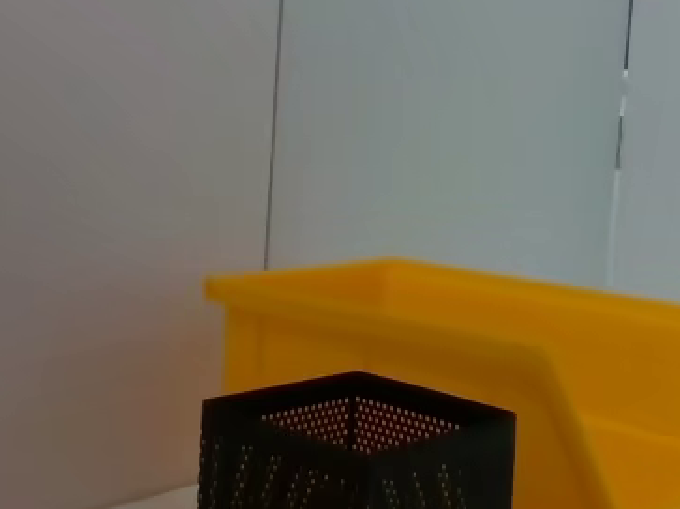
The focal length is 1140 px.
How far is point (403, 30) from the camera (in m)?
0.697
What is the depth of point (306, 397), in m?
0.386
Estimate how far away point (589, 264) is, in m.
0.903
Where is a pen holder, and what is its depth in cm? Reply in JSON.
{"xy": [353, 502], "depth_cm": 31.0}
